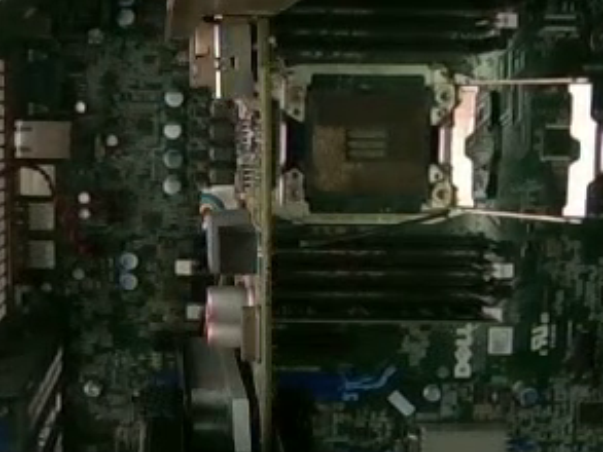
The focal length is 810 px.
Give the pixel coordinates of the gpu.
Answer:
(233,181)

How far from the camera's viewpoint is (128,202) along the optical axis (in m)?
0.380

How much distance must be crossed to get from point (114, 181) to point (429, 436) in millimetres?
195

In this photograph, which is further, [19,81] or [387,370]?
[387,370]

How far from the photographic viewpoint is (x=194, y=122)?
1.242 feet

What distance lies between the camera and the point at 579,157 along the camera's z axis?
14.17 inches

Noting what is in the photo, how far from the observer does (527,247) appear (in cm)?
40.9

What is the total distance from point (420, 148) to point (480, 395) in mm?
124

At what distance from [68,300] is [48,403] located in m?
0.058

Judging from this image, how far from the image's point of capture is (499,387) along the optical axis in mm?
417

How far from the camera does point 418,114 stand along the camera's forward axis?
39.1 cm

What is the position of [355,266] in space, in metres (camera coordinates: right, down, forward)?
(0.024, 0.019, 0.396)

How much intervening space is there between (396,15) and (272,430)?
28.1 cm

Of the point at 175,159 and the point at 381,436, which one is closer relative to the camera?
the point at 175,159

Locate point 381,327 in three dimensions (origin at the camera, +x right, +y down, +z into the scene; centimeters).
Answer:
(3.7, 4.8, 40.4)

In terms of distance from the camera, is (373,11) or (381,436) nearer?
(373,11)

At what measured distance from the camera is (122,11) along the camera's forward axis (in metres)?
0.364

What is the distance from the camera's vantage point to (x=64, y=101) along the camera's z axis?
1.214 ft
